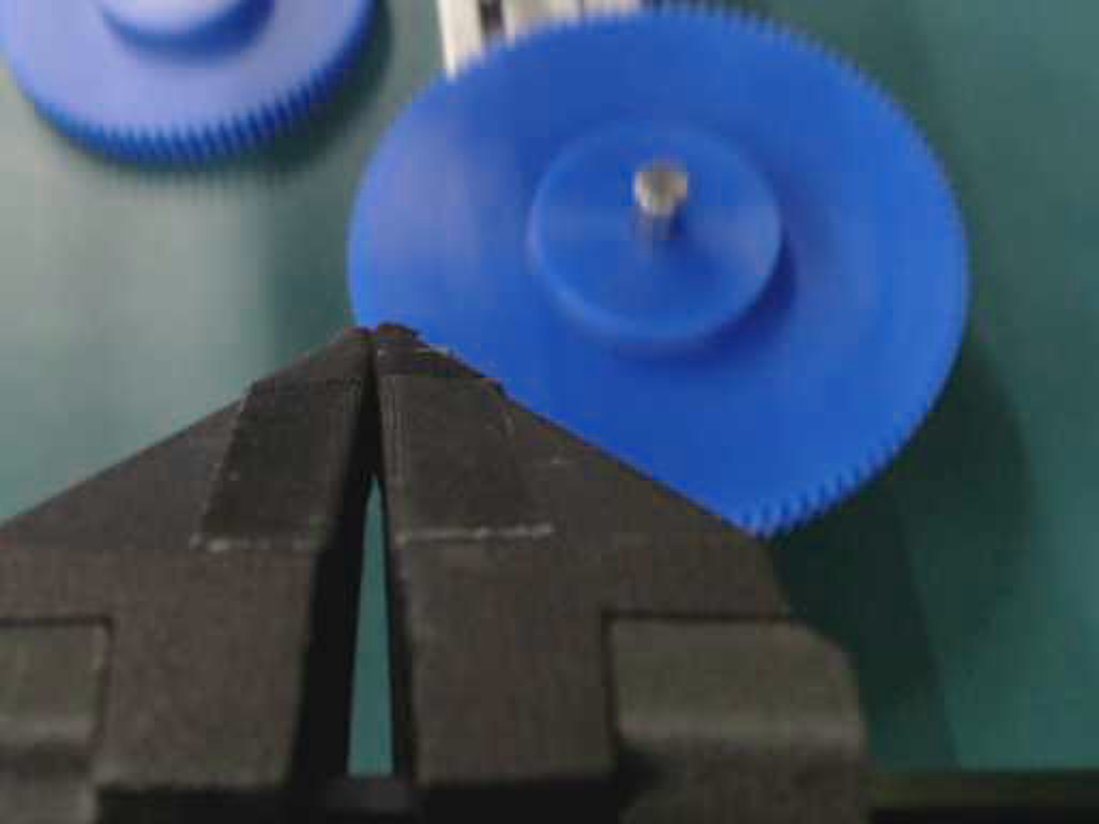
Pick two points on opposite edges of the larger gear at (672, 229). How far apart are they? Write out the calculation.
Actual size ≈ 14.7 cm
Edge pixels: (423, 96), (946, 376)
Size in pixels = √((946 − 423)² + (376 − 96)²) = 593 px
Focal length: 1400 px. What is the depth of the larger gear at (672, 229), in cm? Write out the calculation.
Distance from the camera = focal length × actual size ÷ size in pixels = 1400 × 14.7 ÷ 593 = 34.7 cm
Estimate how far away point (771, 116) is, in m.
0.360
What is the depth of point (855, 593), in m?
0.356
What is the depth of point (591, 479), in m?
0.106
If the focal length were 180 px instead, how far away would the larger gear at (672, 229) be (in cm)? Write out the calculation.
Distance from the camera = focal length × actual size ÷ size in pixels = 180 × 14.7 ÷ 593 = 4.5 cm
